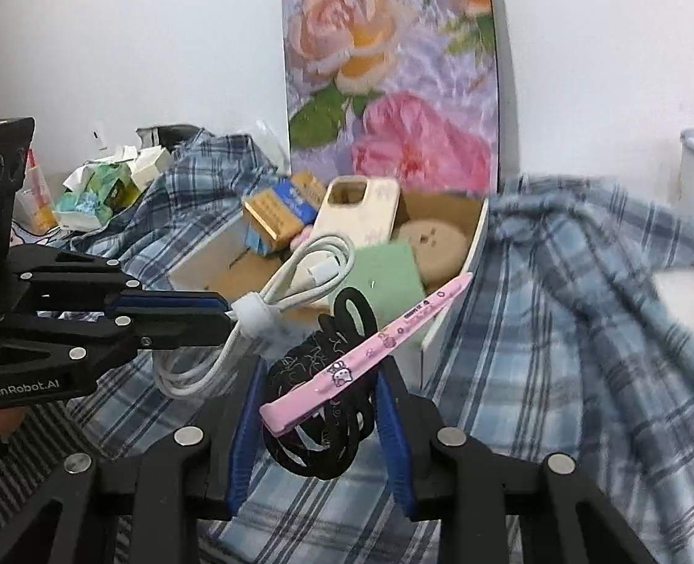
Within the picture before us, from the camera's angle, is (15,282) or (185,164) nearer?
(15,282)

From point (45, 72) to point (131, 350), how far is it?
57.61 inches

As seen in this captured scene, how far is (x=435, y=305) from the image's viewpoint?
0.149 m

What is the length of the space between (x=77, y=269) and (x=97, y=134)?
107.3cm

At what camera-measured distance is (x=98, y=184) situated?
515 mm

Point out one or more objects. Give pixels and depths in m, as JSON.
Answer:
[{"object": "pink clip", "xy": [365, 350], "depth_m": 0.111}]

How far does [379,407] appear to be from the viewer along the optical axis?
0.338 feet

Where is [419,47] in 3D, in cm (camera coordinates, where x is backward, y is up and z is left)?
(-36.0, 26.1, -8.7)

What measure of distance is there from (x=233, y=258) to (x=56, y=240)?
35.7cm

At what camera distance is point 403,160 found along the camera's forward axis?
0.426m

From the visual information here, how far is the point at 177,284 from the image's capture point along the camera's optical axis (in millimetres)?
312

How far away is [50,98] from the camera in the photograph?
3.094 ft

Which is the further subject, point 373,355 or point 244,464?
point 373,355

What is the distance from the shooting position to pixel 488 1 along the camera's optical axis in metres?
0.295

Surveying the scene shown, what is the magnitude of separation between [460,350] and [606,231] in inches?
5.83

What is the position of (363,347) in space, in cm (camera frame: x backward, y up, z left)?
(-11.2, -2.0, -0.5)

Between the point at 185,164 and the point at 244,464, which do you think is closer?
the point at 244,464

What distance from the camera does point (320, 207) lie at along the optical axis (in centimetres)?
35.2
